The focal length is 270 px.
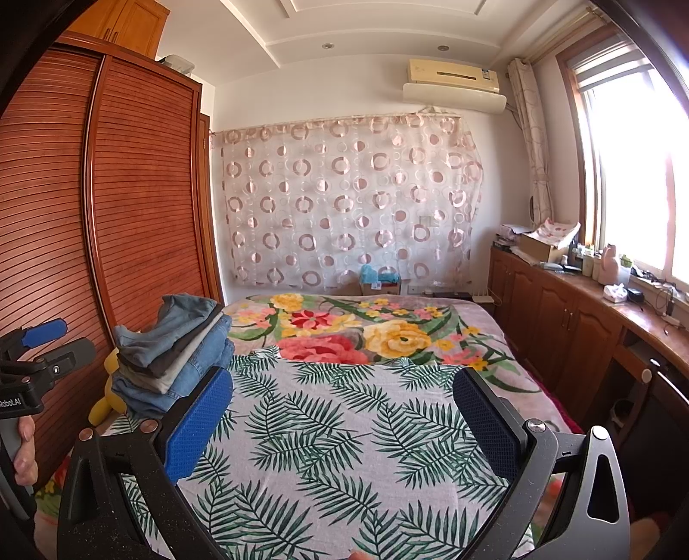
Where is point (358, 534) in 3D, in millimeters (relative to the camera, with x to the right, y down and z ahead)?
(26, 322, 288)

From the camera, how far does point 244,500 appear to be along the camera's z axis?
1.101 feet

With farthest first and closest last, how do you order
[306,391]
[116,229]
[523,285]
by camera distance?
[523,285] > [116,229] > [306,391]

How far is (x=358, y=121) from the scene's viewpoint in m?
1.880

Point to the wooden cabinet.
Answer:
[581,328]

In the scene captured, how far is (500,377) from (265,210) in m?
2.120

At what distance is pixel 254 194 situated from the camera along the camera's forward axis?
221.0 centimetres

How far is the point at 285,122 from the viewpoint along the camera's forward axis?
1955mm

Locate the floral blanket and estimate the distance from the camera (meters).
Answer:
[345,336], 1.337 meters

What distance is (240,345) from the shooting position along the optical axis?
3.926 ft

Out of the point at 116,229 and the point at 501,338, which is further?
the point at 501,338

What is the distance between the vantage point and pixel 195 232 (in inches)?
52.25

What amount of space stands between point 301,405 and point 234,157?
231.8 cm

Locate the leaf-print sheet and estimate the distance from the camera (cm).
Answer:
(327, 435), 47.5 cm

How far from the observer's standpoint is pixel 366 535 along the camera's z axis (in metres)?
0.285

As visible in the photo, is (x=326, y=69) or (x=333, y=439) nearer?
(x=333, y=439)

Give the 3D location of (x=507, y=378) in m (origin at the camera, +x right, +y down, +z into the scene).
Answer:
(0.631, 0.287, 0.885)

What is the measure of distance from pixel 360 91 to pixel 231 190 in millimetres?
1408

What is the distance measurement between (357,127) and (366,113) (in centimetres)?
14.6

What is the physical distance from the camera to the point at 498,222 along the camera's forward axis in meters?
1.996
